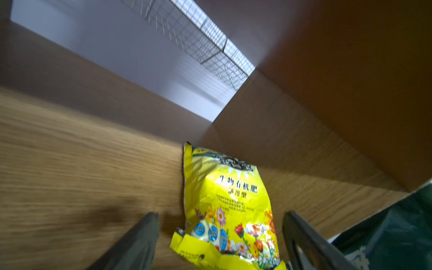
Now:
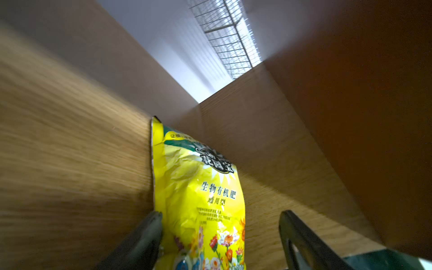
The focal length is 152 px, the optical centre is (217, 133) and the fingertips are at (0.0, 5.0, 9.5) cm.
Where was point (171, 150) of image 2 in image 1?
[196, 159]
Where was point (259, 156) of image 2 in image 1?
[274, 149]
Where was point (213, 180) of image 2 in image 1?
[230, 174]
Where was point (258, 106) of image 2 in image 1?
[261, 108]
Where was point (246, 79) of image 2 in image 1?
[246, 88]
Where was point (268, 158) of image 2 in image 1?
[282, 148]
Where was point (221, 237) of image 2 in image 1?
[247, 227]
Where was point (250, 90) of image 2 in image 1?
[252, 95]
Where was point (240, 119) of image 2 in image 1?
[249, 123]
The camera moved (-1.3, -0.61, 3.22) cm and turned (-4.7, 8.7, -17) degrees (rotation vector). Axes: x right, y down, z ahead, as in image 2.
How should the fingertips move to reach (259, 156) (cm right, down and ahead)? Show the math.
Same point in image 1: (274, 149)
Lens distortion: small, but non-square pixels can throw off triangulation
Depth by eye ≈ 19.2 cm
Right of the camera ≈ 5.3 cm
Down from the camera ≈ 2.7 cm
Offset = (right, down, depth) − fingertips = (5.3, 2.7, 19.2) − (0.0, 5.0, 9.5) = (5.3, -2.3, 9.7) cm
Between the fingers? no
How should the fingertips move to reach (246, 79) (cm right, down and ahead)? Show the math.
Same point in image 1: (246, 88)
Lens distortion: small
Without the rotation = (246, 88) rotated by (4.7, -8.7, 17) degrees = (237, 83)
Parallax in x = 237 − 246 = -9 px, too small to triangulate
Depth by eye ≈ 23.4 cm
Right of the camera ≈ 4.5 cm
Down from the camera ≈ -7.7 cm
Offset = (right, down, depth) − fingertips = (4.5, -7.7, 23.4) − (0.0, 5.0, 9.5) = (4.5, -12.7, 13.9) cm
Between the fingers? no
